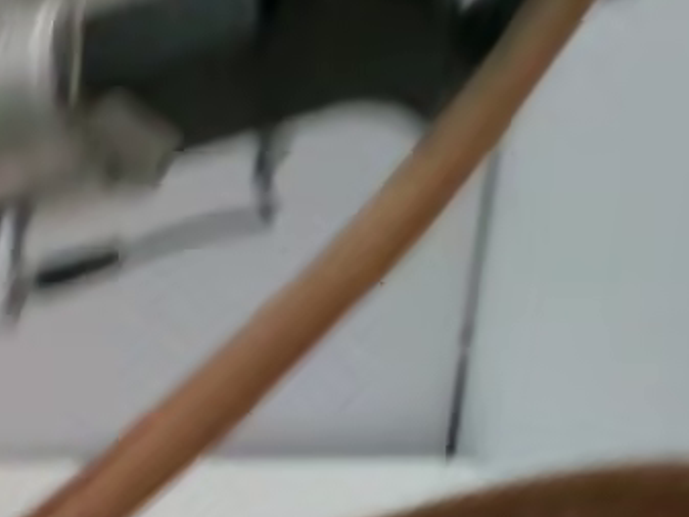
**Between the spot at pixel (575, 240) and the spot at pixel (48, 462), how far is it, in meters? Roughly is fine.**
0.36 m

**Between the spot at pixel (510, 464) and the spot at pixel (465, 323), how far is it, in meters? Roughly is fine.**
0.10 m

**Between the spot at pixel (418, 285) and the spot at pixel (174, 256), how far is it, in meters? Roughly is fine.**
0.17 m

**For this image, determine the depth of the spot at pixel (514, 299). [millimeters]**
835 mm

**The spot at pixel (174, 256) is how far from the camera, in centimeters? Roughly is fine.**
79 cm

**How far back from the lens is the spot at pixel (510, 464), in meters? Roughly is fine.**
0.84 m

